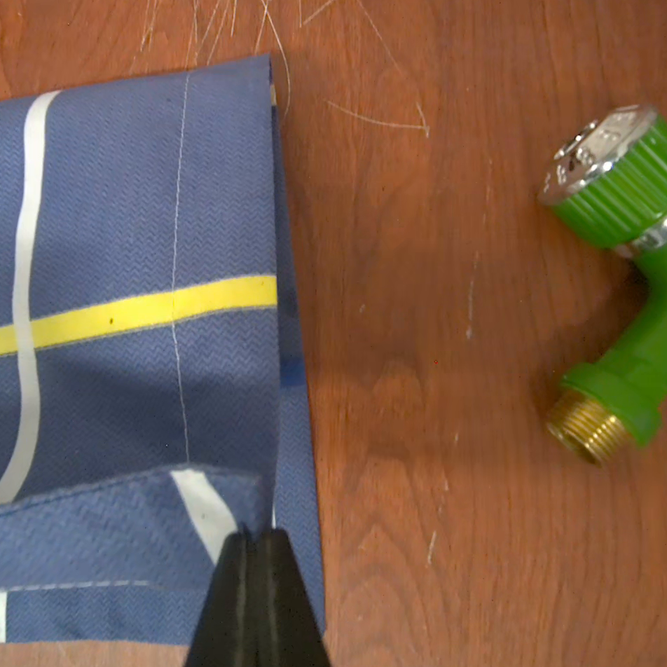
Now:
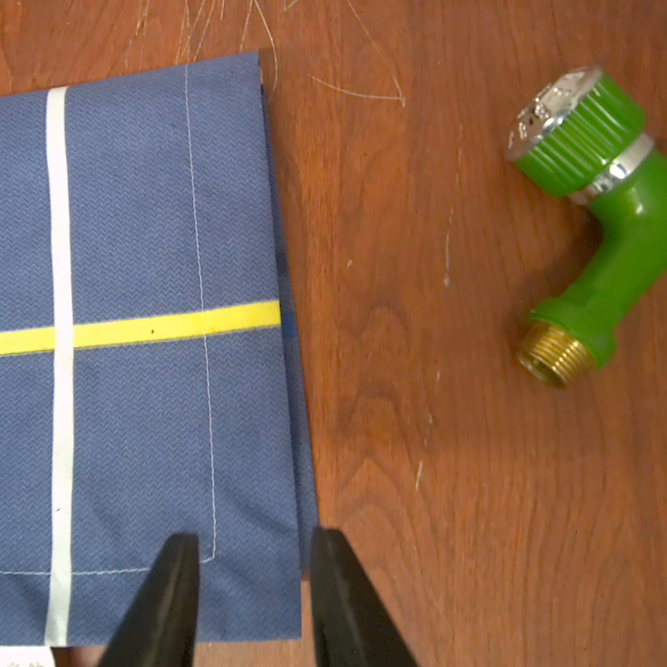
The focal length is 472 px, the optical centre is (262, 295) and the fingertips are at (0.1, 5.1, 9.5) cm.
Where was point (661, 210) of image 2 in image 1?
out of view
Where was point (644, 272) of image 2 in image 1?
out of view
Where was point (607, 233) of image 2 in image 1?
[653, 291]
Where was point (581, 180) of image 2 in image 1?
[628, 234]
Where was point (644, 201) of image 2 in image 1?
out of view
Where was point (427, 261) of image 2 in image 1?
[448, 310]
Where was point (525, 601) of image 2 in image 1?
out of view
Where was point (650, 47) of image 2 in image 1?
out of view
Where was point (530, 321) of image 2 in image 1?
[562, 387]
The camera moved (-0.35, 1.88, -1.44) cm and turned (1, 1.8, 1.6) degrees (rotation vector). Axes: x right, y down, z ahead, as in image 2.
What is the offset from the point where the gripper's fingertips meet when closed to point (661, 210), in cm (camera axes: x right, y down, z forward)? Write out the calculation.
In image 1: out of view, so can't triangulate
Depth by eye ~ 15.9 cm
Right of the camera ~ 13.5 cm
Down from the camera ~ -2.7 cm
Offset = (right, down, depth) - fingertips = (13.5, -2.7, 15.9) - (0.1, 5.1, 9.5) = (13.4, -7.8, 6.4) cm
Between the fingers? no
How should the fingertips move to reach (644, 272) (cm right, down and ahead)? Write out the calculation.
In image 1: out of view, so can't triangulate
Depth by eye ~ 16.0 cm
Right of the camera = (x - centre x) * depth / focal length = (644 - 262) * 16.0 / 472 = 12.9 cm
Down from the camera = (y - centre y) * depth / focal length = (272 - 295) * 16.0 / 472 = -0.8 cm
Offset = (right, down, depth) - fingertips = (12.9, -0.8, 16.0) - (0.1, 5.1, 9.5) = (12.8, -5.9, 6.5) cm
Between the fingers? no
